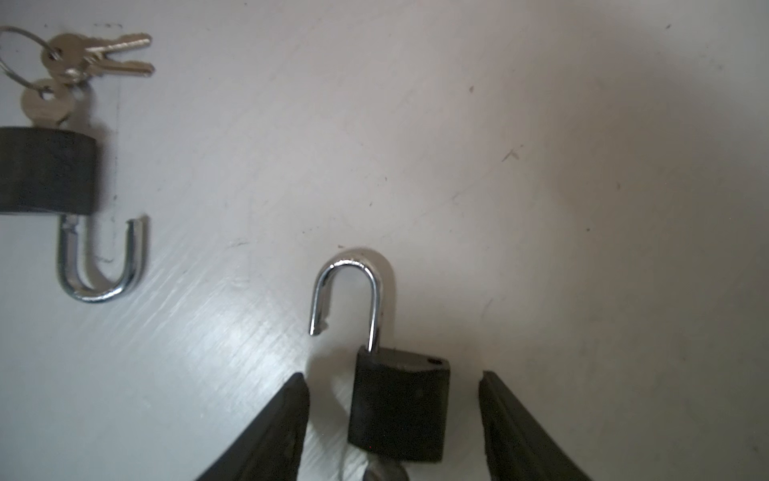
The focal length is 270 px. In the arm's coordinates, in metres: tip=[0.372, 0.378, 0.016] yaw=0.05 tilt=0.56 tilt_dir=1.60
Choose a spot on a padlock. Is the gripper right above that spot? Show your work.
Padlock: at (396, 428)
Spot straight below the gripper: (391, 387)
Offset right in the picture ≈ 0.002 m
Offset up in the picture ≈ -0.010 m
Picture right, in the arm's axes = (cos(yaw), sin(yaw)) = (cos(0.05), sin(0.05)) = (0.999, 0.050)
Picture up, in the arm's axes = (-sin(yaw), cos(yaw)) = (-0.050, 0.999)
Move = offset right × picture right + offset up × picture up = 0.002 × (0.999, 0.050) + (-0.010) × (-0.050, 0.999) = (0.002, -0.010) m
Target = tip + move = (0.372, 0.378) + (0.002, -0.010) = (0.374, 0.368) m
Distance to move = √(0.002² + (-0.010)²) = 0.010 m
Lined up (within 0.02 m)? 0.010 < 0.02, so yes
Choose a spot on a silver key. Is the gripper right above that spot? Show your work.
Silver key: at (81, 61)
Spot straight below the gripper: (391, 387)
Offset right in the picture ≈ -0.120 m
Offset up in the picture ≈ 0.114 m
Picture right, in the arm's axes = (cos(yaw), sin(yaw)) = (cos(0.05), sin(0.05)) = (0.999, 0.050)
Picture up, in the arm's axes = (-sin(yaw), cos(yaw)) = (-0.050, 0.999)
Move = offset right × picture right + offset up × picture up = -0.120 × (0.999, 0.050) + 0.114 × (-0.050, 0.999) = (-0.126, 0.108) m
Target = tip + move = (0.372, 0.378) + (-0.126, 0.108) = (0.246, 0.486) m
Distance to move = √((-0.126)² + 0.108²) = 0.166 m
Lined up (within 0.02 m)? 0.166 ≥ 0.02, so no
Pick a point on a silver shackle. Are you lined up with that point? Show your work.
Silver shackle: at (348, 259)
Spot straight below the gripper: (391, 387)
Offset right in the picture ≈ -0.015 m
Offset up in the picture ≈ 0.042 m
Picture right, in the arm's axes = (cos(yaw), sin(yaw)) = (cos(0.05), sin(0.05)) = (0.999, 0.050)
Picture up, in the arm's axes = (-sin(yaw), cos(yaw)) = (-0.050, 0.999)
Move = offset right × picture right + offset up × picture up = -0.015 × (0.999, 0.050) + 0.042 × (-0.050, 0.999) = (-0.017, 0.041) m
Target = tip + move = (0.372, 0.378) + (-0.017, 0.041) = (0.355, 0.419) m
Distance to move = √((-0.017)² + 0.041²) = 0.044 m
Lined up (within 0.02 m)? 0.044 ≥ 0.02, so no
